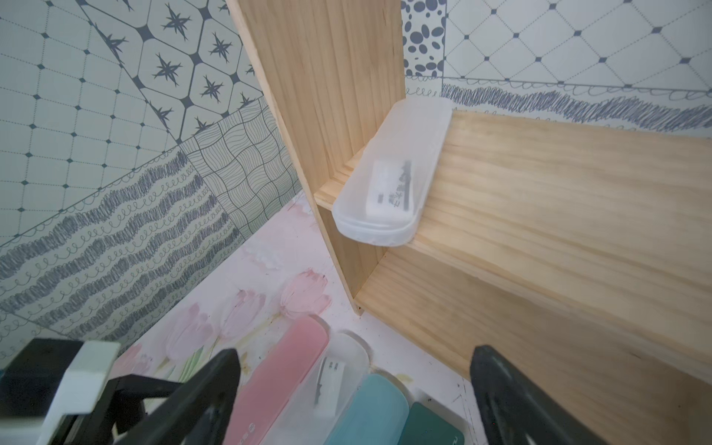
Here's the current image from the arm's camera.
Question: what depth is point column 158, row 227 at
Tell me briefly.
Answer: 53.4 cm from the camera.

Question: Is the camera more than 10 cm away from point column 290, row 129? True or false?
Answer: True.

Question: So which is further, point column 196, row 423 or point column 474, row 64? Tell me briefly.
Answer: Probably point column 474, row 64.

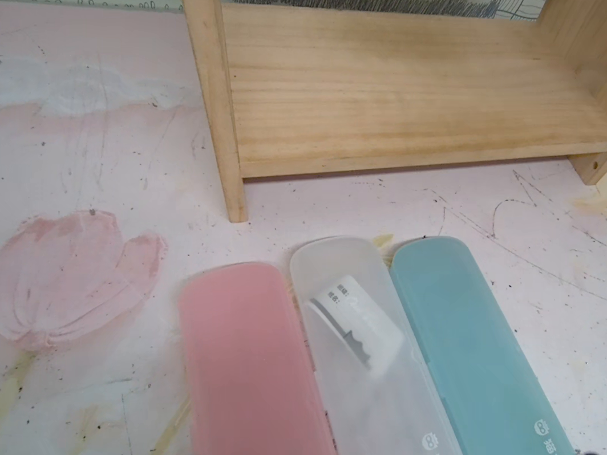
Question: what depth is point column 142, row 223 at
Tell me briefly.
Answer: 34.7 cm from the camera.

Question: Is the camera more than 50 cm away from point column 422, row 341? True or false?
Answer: False.

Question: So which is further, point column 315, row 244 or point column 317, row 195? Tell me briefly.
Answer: Probably point column 317, row 195.

